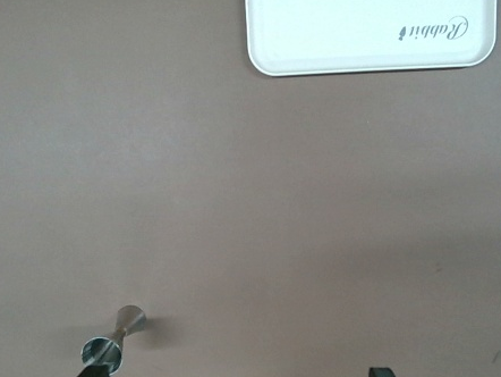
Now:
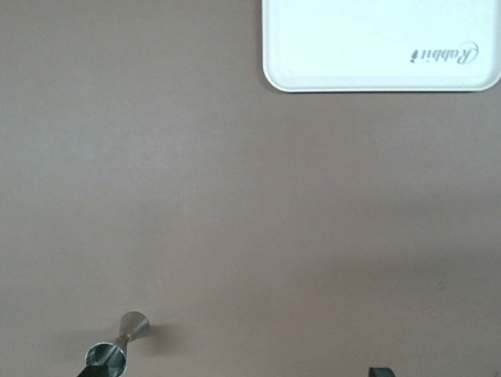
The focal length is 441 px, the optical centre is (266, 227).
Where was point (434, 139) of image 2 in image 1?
[426, 117]
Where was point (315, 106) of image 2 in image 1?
[303, 89]
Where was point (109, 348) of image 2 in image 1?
[105, 342]
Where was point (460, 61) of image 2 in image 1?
[450, 37]
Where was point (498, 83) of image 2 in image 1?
[489, 57]
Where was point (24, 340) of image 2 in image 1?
[20, 338]
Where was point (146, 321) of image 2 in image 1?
[143, 315]
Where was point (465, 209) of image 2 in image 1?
[460, 188]
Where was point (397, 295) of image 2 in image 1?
[394, 279]
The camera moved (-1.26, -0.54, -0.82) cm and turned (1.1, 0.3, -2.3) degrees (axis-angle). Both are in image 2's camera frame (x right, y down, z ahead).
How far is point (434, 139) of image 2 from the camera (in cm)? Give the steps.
Same point in image 1: (426, 117)
Lens distortion: small
Without the rotation = (426, 117) rotated by (-1.1, -0.3, 2.3) degrees = (427, 133)
Parallax in x = 427 - 434 = -7 px, too small to triangulate
Depth ≈ 57.8 cm
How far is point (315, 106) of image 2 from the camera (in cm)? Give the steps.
Same point in image 1: (303, 89)
Lens distortion: small
Without the rotation = (303, 89) rotated by (-1.1, -0.3, 2.3) degrees = (306, 100)
Parallax in x = 306 - 315 = -9 px, too small to triangulate
Depth ≈ 57.2 cm
